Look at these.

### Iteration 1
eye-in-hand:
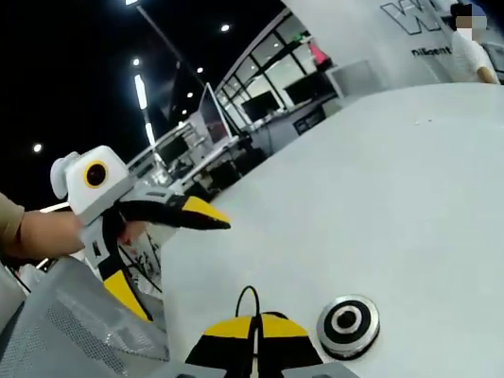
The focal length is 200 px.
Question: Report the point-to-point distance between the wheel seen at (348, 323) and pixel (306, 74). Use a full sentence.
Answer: The Euclidean distance from the wheel seen at (348, 323) to pixel (306, 74) measures 348.3 centimetres.

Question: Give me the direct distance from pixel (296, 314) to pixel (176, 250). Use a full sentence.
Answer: Pixel (176, 250) lies at a distance from pixel (296, 314) of about 35.8 centimetres.

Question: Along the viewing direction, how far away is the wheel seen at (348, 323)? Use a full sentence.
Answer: The range from the camera to the wheel seen at (348, 323) is 9.1 centimetres.


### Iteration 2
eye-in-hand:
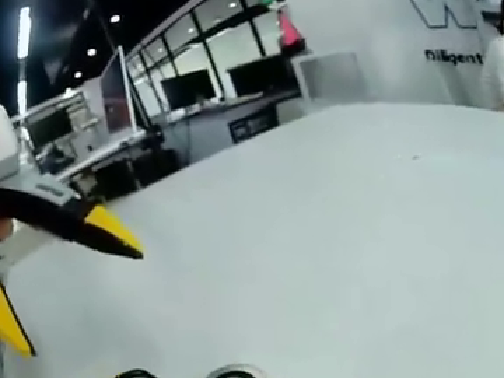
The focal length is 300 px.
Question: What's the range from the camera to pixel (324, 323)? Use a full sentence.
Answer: From the viewpoint of this photo, pixel (324, 323) is 18.4 centimetres away.

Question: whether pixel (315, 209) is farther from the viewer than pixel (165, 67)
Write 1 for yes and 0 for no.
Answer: 0

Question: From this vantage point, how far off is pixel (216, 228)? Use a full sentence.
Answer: The estimated depth of pixel (216, 228) from the camera is 35.4 centimetres.


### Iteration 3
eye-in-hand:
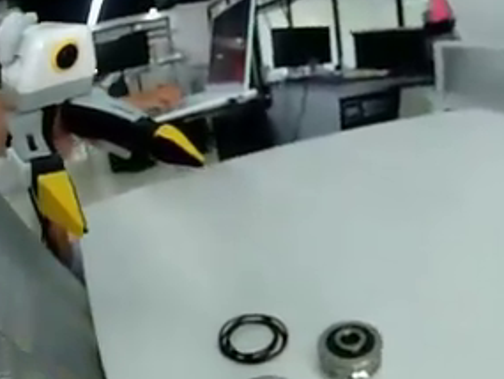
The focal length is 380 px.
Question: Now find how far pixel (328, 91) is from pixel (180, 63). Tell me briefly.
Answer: Going straight from pixel (180, 63) to pixel (328, 91) covers 249.8 centimetres.

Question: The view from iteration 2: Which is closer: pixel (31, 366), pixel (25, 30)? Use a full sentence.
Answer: Between pixel (31, 366) and pixel (25, 30), the one more in the foreground is pixel (31, 366).

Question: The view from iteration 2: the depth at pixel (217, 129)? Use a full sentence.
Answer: As far as I can tell, pixel (217, 129) is 209.8 centimetres from the camera.

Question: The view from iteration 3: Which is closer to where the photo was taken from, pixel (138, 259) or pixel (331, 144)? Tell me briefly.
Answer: Depth-wise, of pixel (138, 259) and pixel (331, 144), the nearer is pixel (138, 259).

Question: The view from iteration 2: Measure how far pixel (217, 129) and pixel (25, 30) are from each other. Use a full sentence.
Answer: The vector from pixel (217, 129) to pixel (25, 30) has a length of 226.1 centimetres.

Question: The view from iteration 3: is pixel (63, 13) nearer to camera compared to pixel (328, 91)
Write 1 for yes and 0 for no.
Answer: 0

